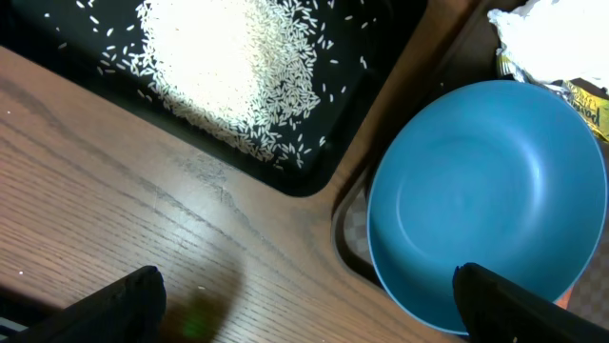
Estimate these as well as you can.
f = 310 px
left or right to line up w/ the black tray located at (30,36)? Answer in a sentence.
Measured against the claw, the black tray located at (30,36) lies left.
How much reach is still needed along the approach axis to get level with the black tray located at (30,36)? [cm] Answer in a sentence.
The approach-axis offset between the TCP and the black tray located at (30,36) is 16.8 cm.
